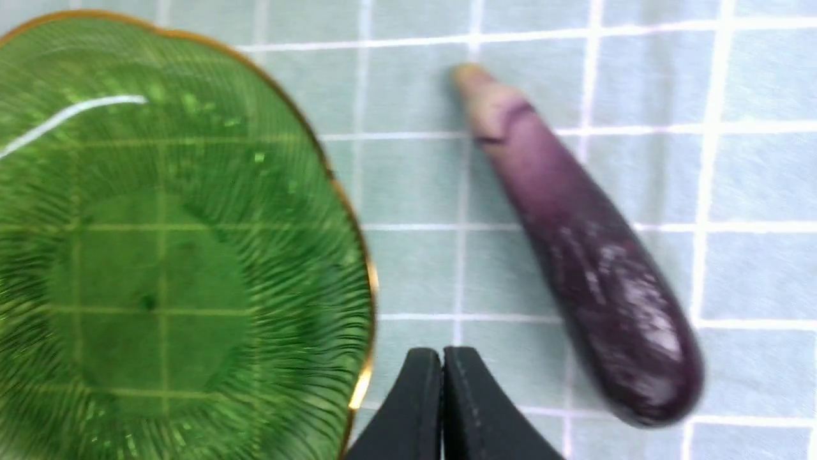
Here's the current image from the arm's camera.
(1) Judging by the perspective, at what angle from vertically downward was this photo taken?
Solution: 13°
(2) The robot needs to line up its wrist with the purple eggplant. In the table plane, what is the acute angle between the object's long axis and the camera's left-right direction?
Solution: 63°
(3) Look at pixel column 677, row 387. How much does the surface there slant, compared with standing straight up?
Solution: 70°
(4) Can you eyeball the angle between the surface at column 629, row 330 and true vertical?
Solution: 84°
